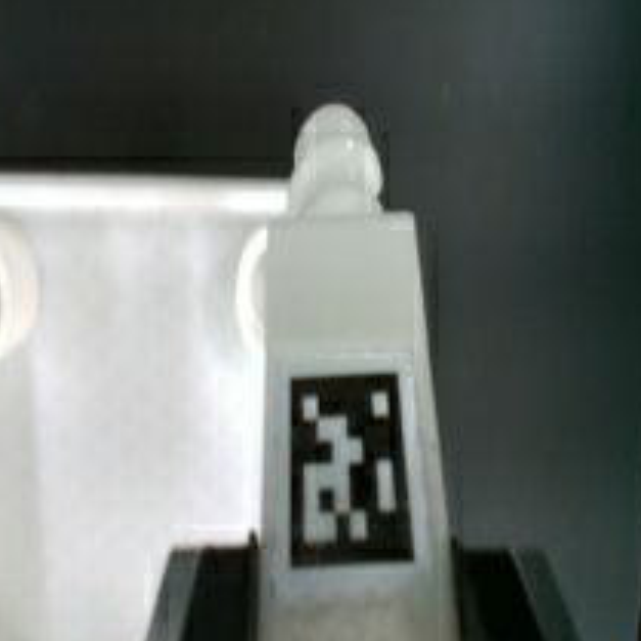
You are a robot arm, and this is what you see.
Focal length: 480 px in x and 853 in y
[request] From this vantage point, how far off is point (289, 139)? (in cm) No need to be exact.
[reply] That's 21 centimetres.
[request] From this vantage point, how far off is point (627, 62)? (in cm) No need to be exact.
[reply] That's 23 centimetres.
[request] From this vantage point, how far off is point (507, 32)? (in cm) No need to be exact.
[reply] That's 22 centimetres.
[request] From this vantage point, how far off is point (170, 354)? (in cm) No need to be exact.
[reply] That's 22 centimetres.
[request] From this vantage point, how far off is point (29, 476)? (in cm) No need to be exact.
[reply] That's 21 centimetres.
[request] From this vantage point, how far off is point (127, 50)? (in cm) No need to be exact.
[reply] That's 20 centimetres.
